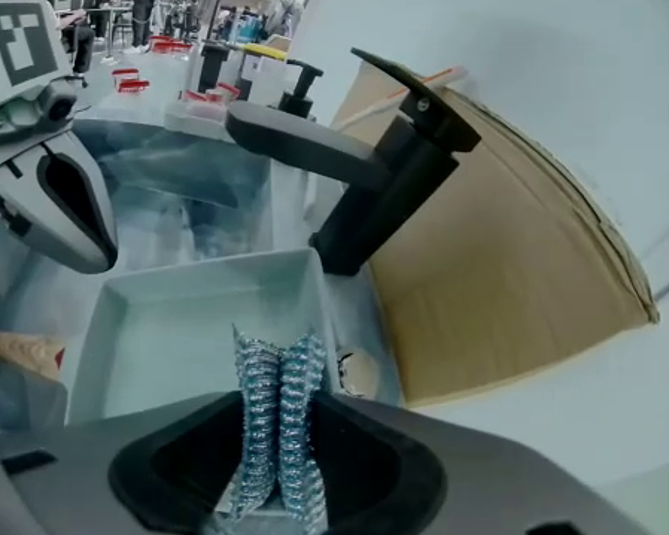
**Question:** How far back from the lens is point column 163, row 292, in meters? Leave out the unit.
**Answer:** 0.160

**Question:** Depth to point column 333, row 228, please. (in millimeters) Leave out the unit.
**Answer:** 207

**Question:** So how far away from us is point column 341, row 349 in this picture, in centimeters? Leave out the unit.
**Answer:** 18.2

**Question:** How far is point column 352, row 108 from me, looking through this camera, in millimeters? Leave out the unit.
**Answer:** 442

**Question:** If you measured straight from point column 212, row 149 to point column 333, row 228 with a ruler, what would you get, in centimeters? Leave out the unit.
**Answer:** 25.0

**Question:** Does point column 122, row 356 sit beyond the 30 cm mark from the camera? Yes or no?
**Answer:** No

